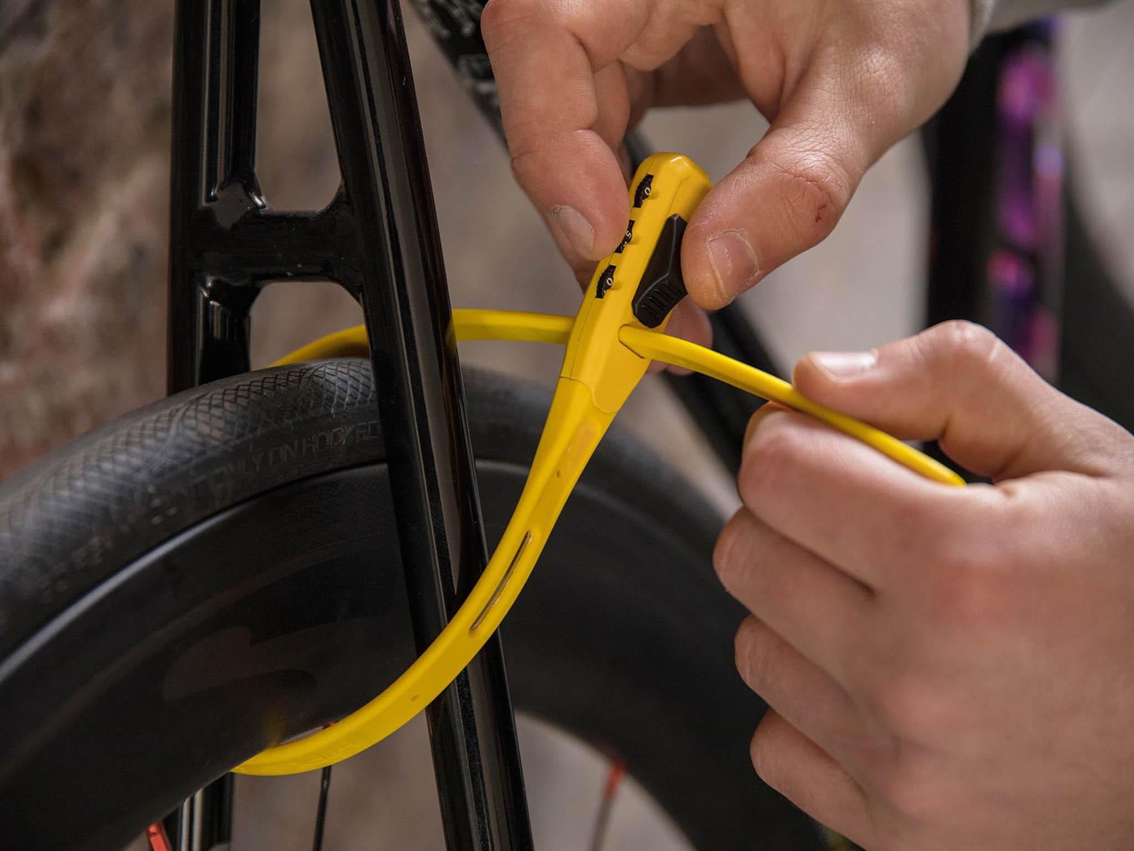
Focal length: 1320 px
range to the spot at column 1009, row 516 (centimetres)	27
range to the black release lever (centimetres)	30
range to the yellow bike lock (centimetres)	28
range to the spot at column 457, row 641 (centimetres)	26
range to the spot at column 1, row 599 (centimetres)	24
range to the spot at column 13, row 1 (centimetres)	40
